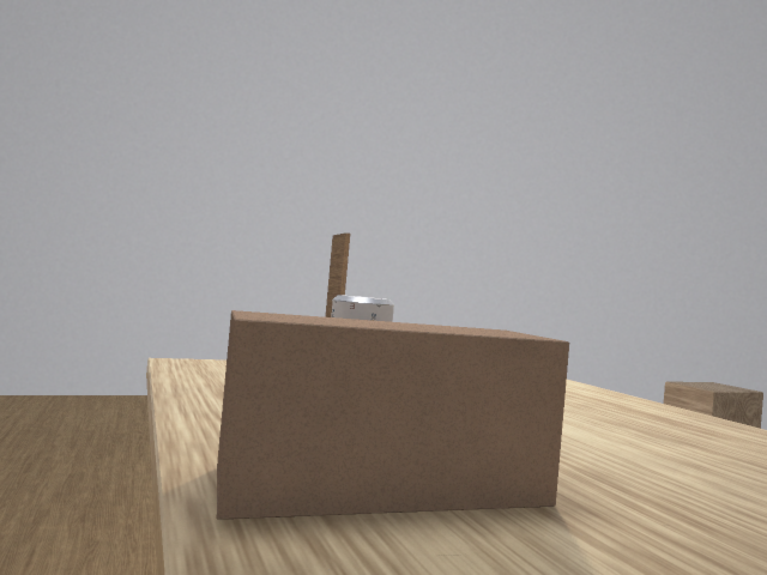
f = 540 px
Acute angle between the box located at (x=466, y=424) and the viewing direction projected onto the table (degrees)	73
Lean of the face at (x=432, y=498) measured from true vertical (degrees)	0
